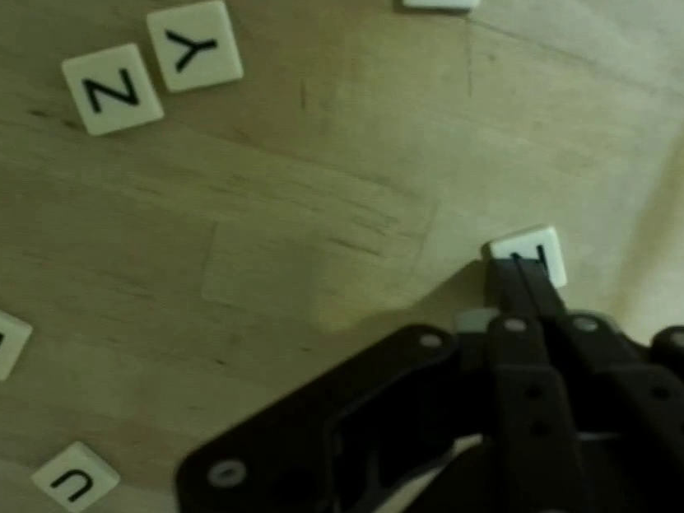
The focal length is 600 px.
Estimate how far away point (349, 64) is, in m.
0.15
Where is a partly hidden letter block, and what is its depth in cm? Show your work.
Location: (77, 478)
Opposite edges: (53, 498), (101, 458)
Span in pixels = sqrt((101 - 53)**2 + (498 - 458)**2) = 62 px
True span ~ 2.0 cm
Depth = focal length * true span / span in pixels = 600 * 2.0 / 62 = 19.4 cm
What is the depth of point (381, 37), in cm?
15.1
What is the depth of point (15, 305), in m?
0.17
